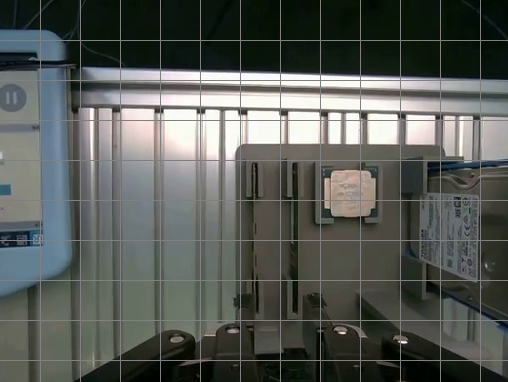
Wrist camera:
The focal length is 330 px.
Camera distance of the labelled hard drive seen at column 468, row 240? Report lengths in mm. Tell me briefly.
Looks like 236 millimetres.

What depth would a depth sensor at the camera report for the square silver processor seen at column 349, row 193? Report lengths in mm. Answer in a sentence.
It's roughly 307 millimetres from the lens.

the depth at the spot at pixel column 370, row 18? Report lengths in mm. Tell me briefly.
1160 millimetres from the camera.

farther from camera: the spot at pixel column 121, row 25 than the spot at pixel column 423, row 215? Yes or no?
yes

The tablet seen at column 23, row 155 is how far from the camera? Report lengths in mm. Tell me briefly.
Estimated at 279 millimetres.

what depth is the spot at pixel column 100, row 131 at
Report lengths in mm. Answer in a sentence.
Its depth is about 314 millimetres.

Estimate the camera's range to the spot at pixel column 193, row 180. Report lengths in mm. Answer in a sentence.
It's roughly 319 millimetres from the lens.

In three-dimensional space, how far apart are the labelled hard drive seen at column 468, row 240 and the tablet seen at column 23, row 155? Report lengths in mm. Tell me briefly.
Looks like 360 millimetres.

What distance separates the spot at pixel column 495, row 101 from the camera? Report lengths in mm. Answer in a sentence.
It's 337 millimetres away.

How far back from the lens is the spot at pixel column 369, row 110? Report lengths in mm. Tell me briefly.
Around 329 millimetres.

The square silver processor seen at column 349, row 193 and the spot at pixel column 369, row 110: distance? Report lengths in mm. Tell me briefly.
roughly 90 millimetres

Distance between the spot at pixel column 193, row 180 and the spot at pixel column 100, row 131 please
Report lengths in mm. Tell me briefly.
Around 100 millimetres, point to point.

